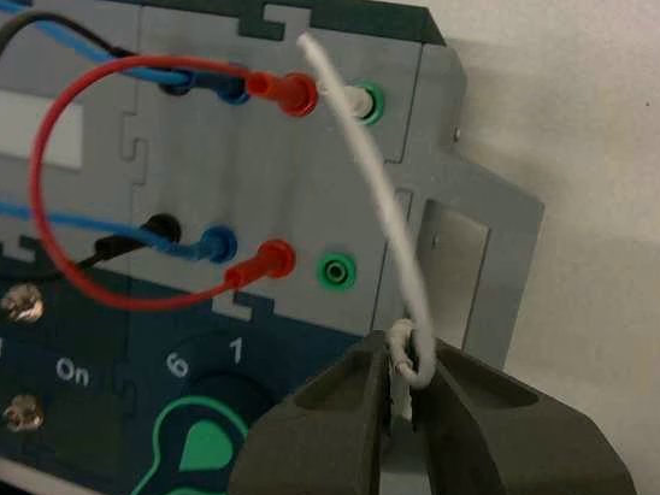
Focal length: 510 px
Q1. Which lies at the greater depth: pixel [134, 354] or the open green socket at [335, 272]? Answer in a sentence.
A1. Of pixel [134, 354] and the open green socket at [335, 272], the more distant from the viewpoint is pixel [134, 354].

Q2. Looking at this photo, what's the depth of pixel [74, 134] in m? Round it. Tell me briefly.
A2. Looking through the camera, pixel [74, 134] is about 0.21 m away.

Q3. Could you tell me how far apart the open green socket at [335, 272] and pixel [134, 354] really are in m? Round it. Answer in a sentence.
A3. The segment joining the open green socket at [335, 272] and pixel [134, 354] has a length of 0.10 m.

